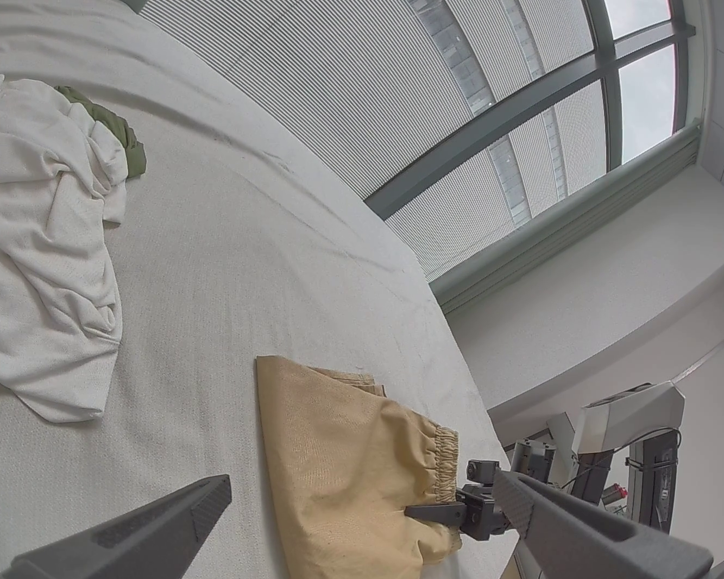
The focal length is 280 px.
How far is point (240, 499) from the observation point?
165mm

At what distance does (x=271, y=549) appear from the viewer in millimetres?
152

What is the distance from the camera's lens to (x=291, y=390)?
25.4 centimetres

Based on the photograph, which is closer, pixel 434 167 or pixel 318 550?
pixel 318 550

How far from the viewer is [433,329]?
95.0 cm

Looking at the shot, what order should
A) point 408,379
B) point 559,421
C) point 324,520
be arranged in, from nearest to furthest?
1. point 324,520
2. point 408,379
3. point 559,421

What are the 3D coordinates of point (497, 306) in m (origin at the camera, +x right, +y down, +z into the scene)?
(0.999, 0.100, 1.962)

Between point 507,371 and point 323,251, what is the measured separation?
1723 mm

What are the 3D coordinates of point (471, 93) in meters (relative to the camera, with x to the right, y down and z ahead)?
(0.520, -0.962, 1.195)

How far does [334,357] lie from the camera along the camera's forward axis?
0.380 m

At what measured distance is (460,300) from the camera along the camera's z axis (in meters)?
1.929

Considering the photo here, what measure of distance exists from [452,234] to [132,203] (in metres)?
1.666

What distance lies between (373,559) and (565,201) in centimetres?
206.7

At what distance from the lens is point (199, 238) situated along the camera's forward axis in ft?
0.978

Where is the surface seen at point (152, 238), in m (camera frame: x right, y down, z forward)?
(-0.207, -0.058, 0.243)

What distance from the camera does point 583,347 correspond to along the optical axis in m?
1.532

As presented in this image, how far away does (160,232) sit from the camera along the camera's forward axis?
25.4cm

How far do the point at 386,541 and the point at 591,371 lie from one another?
2.347 meters

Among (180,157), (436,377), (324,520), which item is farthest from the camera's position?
(436,377)

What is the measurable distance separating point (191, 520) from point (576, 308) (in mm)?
2187

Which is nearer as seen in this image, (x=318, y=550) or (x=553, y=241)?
(x=318, y=550)

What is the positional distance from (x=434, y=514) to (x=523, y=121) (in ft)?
5.290

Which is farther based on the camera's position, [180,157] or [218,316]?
[180,157]
